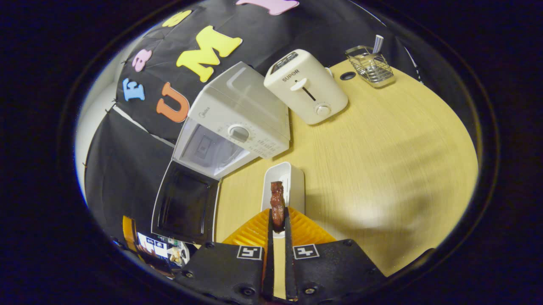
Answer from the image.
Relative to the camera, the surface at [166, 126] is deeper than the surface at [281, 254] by 55.5 cm.
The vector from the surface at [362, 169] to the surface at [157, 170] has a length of 146.0 cm.
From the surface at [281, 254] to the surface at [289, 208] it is 14.2 cm.
